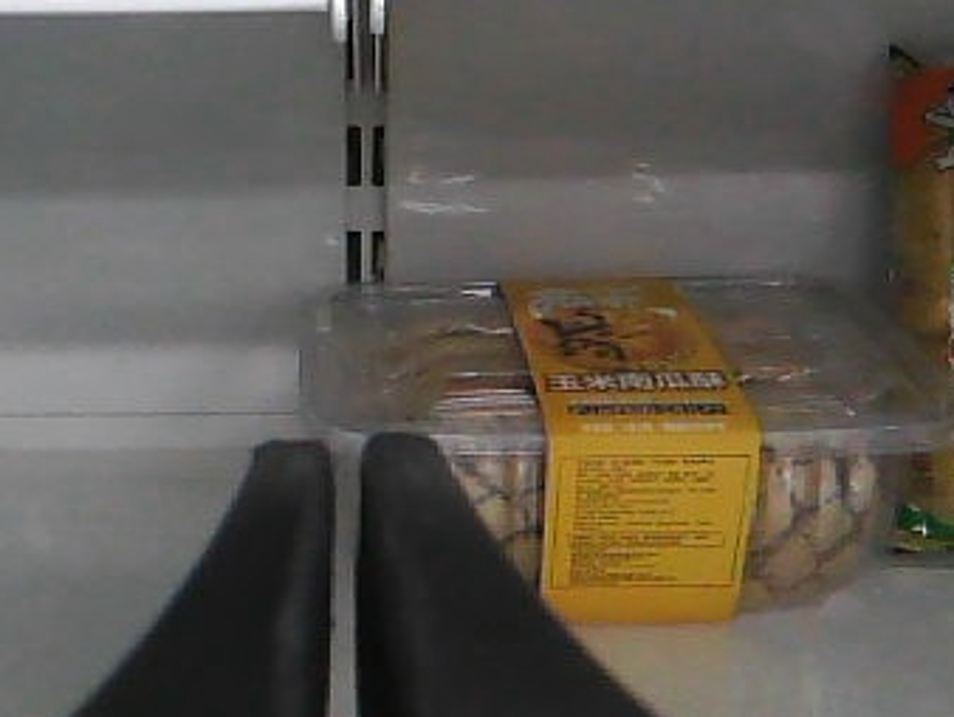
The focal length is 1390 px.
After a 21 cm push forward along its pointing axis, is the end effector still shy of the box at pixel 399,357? yes
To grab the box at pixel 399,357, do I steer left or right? right
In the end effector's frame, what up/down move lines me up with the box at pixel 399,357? 18.4 cm down
